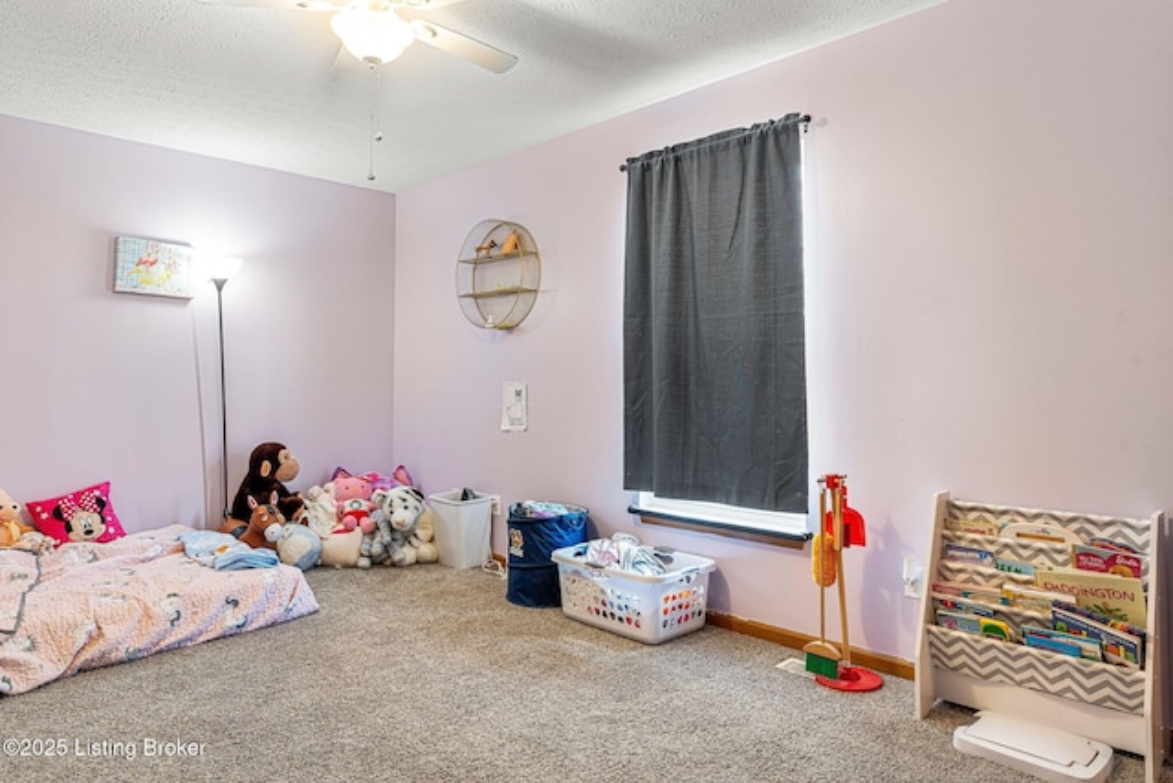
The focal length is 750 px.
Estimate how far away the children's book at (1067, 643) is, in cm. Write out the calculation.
Opposite edges: (1022, 635), (1102, 651)
True size ≈ 23.0 cm
Size in the image = √((1102 − 1022)² + (651 − 635)²) = 82 px
Distance from the camera = focal length × true size / size in the image = 750 × 23.0 / 82 = 210.4 cm
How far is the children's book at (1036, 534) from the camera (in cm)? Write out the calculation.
Opposite edges: (1000, 531), (1081, 539)
True size ≈ 24.5 cm
Size in the image = √((1081 − 1000)² + (539 − 531)²) = 81 px
Distance from the camera = focal length × true size / size in the image = 750 × 24.5 / 81 = 226.9 cm
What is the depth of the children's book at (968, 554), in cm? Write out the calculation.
Opposite edges: (942, 549), (995, 560)
True size ≈ 16.8 cm
Size in the image = √((995 − 942)² + (560 − 549)²) = 54 px
Distance from the camera = focal length × true size / size in the image = 750 × 16.8 / 54 = 233.3 cm
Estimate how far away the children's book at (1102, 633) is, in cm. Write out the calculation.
Opposite edges: (1051, 615), (1144, 657)
True size ≈ 27.5 cm
Size in the image = √((1144 − 1051)² + (657 − 615)²) = 102 px
Distance from the camera = focal length × true size / size in the image = 750 × 27.5 / 102 = 202.2 cm
